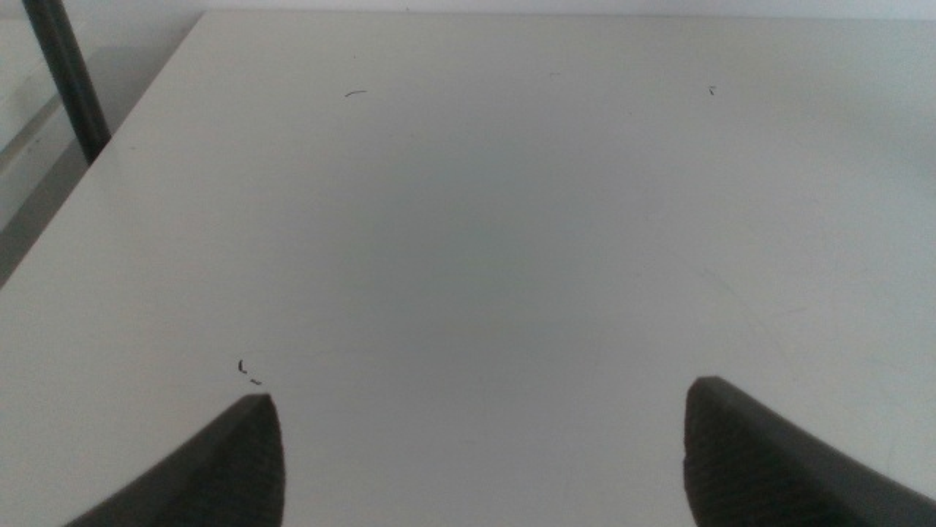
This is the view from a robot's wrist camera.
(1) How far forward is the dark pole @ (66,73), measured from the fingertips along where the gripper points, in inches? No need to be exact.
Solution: 12in more.
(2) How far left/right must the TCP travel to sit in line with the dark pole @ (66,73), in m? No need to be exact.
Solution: Estimate: 0.24m left.
